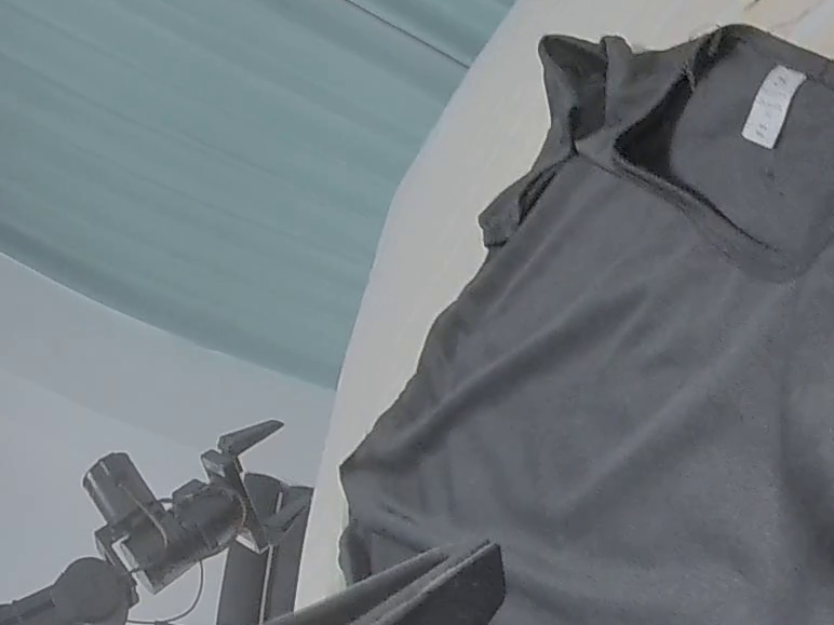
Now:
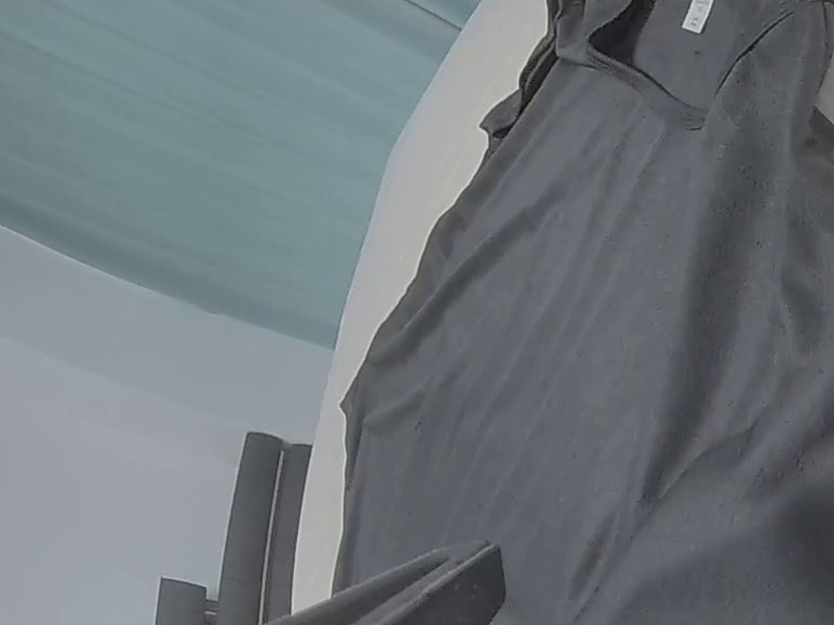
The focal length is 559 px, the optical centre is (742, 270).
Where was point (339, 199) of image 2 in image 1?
[340, 237]
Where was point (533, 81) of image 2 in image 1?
[542, 182]
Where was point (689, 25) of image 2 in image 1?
[753, 135]
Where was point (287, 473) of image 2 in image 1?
[285, 515]
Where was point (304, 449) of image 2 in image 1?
[302, 496]
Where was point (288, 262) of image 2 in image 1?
[288, 299]
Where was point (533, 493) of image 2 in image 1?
out of view
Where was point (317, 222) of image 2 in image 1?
[317, 260]
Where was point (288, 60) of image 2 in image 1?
[289, 95]
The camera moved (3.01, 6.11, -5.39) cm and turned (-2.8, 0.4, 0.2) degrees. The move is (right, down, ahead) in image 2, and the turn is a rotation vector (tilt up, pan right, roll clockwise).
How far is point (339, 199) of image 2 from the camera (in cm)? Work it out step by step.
In image 1: (340, 237)
Lens distortion: too large to triangulate
Estimated depth ≈ 177.5 cm
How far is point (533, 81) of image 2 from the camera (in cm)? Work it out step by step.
In image 1: (542, 182)
Lens distortion: too large to triangulate
Estimated depth ≈ 40.6 cm
